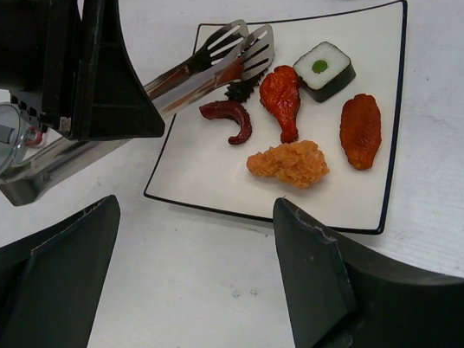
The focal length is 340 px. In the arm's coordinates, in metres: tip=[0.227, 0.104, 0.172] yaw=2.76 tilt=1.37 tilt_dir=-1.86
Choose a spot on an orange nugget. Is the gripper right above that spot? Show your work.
Orange nugget: at (286, 164)
Spot straight below the gripper: (279, 266)
Offset right in the picture ≈ 0.022 m
Offset up in the picture ≈ 0.069 m
Picture right, in the arm's axes = (cos(yaw), sin(yaw)) = (cos(2.76), sin(2.76)) = (-0.928, 0.372)
Picture up, in the arm's axes = (-sin(yaw), cos(yaw)) = (-0.372, -0.928)
Move = offset right × picture right + offset up × picture up = 0.022 × (-0.928, 0.372) + 0.069 × (-0.372, -0.928) = (-0.046, -0.056) m
Goal = tip + move = (0.227, 0.104) + (-0.046, -0.056) = (0.181, 0.048) m
Distance to move = √((-0.046)² + (-0.056)²) = 0.072 m
Lined up (within 0.02 m)? 0.072 ≥ 0.02, so no
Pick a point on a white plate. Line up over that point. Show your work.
White plate: at (209, 170)
Spot straight below the gripper: (279, 266)
Offset right in the picture ≈ -0.058 m
Offset up in the picture ≈ 0.093 m
Picture right, in the arm's axes = (cos(yaw), sin(yaw)) = (cos(2.76), sin(2.76)) = (-0.928, 0.372)
Picture up, in the arm's axes = (-sin(yaw), cos(yaw)) = (-0.372, -0.928)
Move = offset right × picture right + offset up × picture up = -0.058 × (-0.928, 0.372) + 0.093 × (-0.372, -0.928) = (0.019, -0.108) m
Goal = tip + move = (0.227, 0.104) + (0.019, -0.108) = (0.246, -0.004) m
Distance to move = √(0.019² + (-0.108)²) = 0.110 m
Already lined up (within 0.02 m)? 0.110 ≥ 0.02, so no
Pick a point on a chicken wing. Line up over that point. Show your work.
Chicken wing: at (361, 132)
Spot straight below the gripper: (279, 266)
Offset right in the picture ≈ 0.081 m
Offset up in the picture ≈ 0.094 m
Picture right, in the arm's axes = (cos(yaw), sin(yaw)) = (cos(2.76), sin(2.76)) = (-0.928, 0.372)
Picture up, in the arm's axes = (-sin(yaw), cos(yaw)) = (-0.372, -0.928)
Move = offset right × picture right + offset up × picture up = 0.081 × (-0.928, 0.372) + 0.094 × (-0.372, -0.928) = (-0.110, -0.057) m
Goal = tip + move = (0.227, 0.104) + (-0.110, -0.057) = (0.117, 0.047) m
Distance to move = √((-0.110)² + (-0.057)²) = 0.124 m
Already lined up (within 0.02 m)? 0.124 ≥ 0.02, so no
